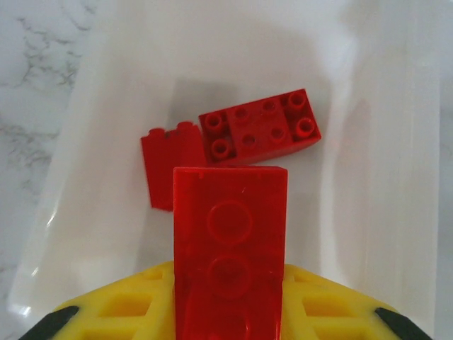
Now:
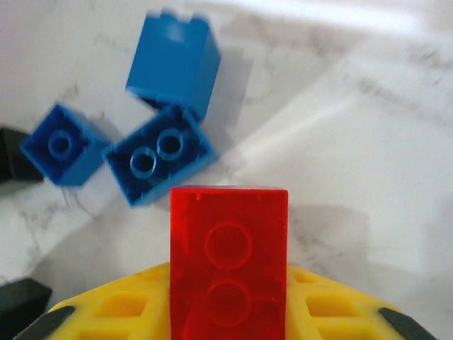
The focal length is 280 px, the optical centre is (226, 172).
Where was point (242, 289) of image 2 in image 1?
moved
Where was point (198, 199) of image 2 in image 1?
moved
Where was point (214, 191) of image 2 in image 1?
moved
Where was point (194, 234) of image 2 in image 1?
moved
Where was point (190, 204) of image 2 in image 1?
moved
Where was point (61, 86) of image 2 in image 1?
out of view
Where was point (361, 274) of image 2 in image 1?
out of view
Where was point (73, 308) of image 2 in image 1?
on the gripper
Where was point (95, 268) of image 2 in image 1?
out of view
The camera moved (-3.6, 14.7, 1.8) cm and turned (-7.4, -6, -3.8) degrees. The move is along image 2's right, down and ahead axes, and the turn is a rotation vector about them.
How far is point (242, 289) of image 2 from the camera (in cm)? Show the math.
In image 1: it moved, so can't triangulate
Estimated depth ≈ 6.9 cm
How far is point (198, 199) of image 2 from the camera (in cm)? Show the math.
In image 1: it moved, so can't triangulate
Estimated depth ≈ 7.0 cm
